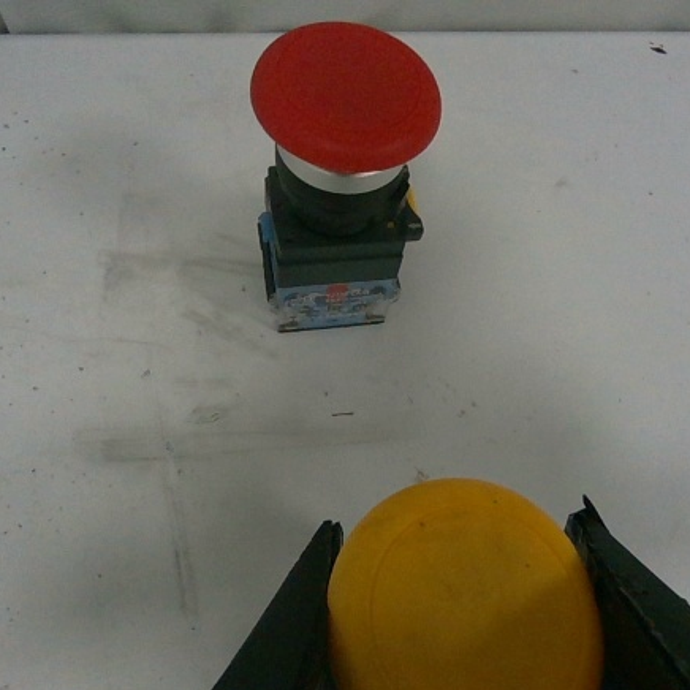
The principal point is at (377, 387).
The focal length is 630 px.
With axes x right, y up, z forward, give the vector in centimeters that goes from the camera to the red button.
(-0.7, 5.9, 12.7)
